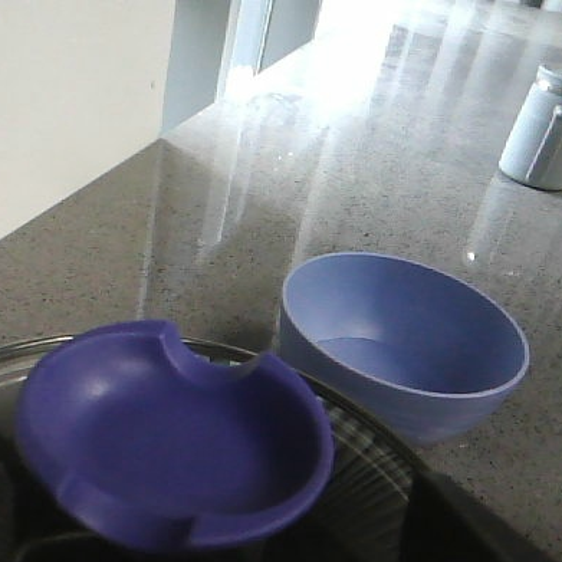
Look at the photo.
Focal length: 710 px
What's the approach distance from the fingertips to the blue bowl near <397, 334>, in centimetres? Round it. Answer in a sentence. Projected onto the approach axis, the distance from the fingertips to the blue bowl near <397, 334> comes to 36 cm.
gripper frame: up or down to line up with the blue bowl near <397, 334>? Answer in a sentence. In the tool frame, pointing straight at the blue bowl near <397, 334> requires the gripper to move down.
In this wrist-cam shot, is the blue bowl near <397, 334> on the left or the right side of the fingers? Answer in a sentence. The blue bowl near <397, 334> lies to the gripper's right.
